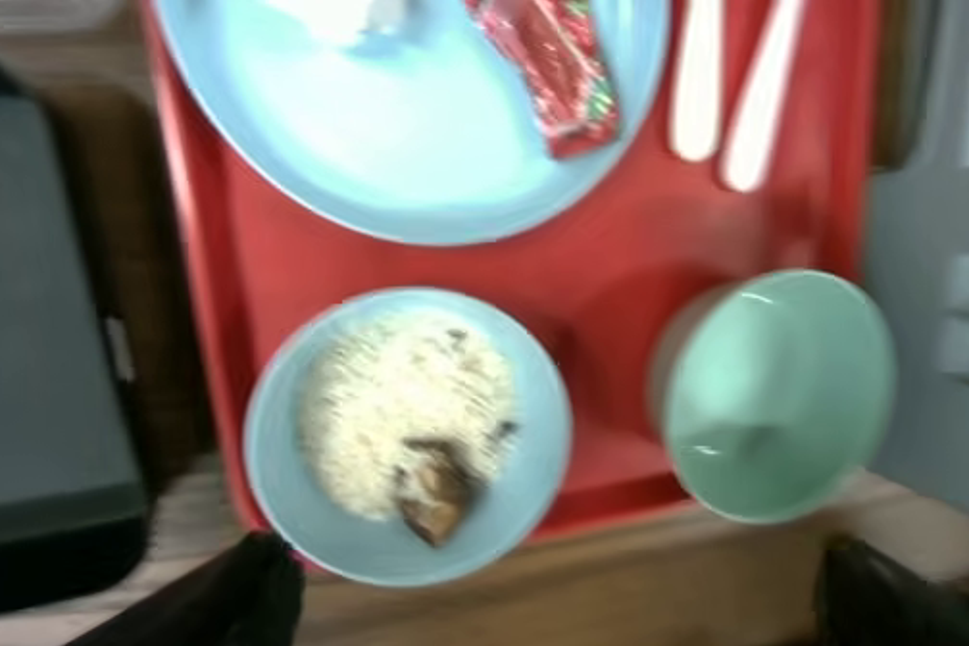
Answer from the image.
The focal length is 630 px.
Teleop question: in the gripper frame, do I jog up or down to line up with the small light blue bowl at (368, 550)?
Down.

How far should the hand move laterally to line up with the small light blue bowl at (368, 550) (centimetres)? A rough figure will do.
Left: 8cm.

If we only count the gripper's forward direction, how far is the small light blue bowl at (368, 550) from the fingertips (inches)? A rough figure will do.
5in.

